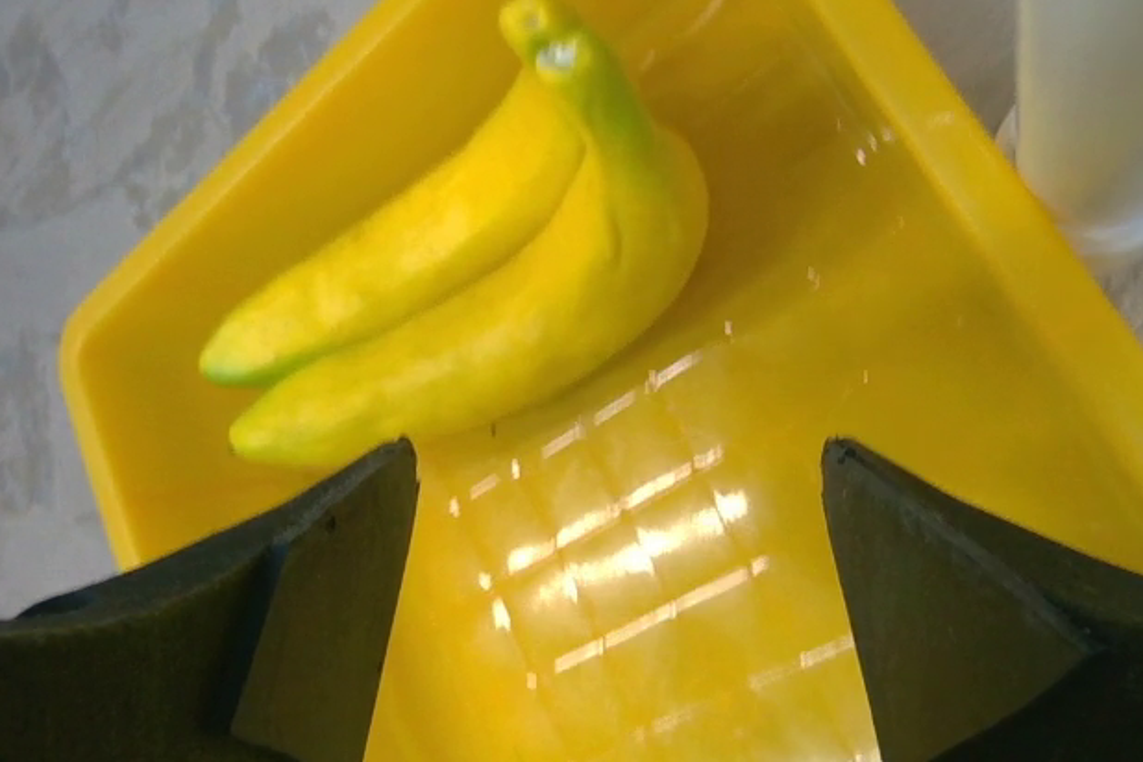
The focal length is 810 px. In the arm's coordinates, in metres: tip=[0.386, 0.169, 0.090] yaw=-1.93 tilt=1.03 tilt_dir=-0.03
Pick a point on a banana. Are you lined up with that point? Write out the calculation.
Banana: pixel (468, 215)
Going straight down, the gripper lands at: (747, 460)
Error right in the image ≈ -0.056 m
Error up in the image ≈ 0.061 m
Image right, in the arm's axes = (cos(yaw), sin(yaw)) = (cos(-1.93), sin(-1.93)) = (-0.352, -0.936)
Image up, in the arm's axes = (-sin(yaw), cos(yaw)) = (0.936, -0.352)
Move = error right * image right + error up * image up = -0.056 * (-0.352, -0.936) + 0.061 * (0.936, -0.352) = (0.077, 0.031) m
Target = tip + move = (0.386, 0.169) + (0.077, 0.031) = (0.463, 0.200) m
Length of the move = sqrt(0.077^2 + 0.031^2) = 0.083 m
Lined up (within 0.02 m)? 0.083 >= 0.02, so no
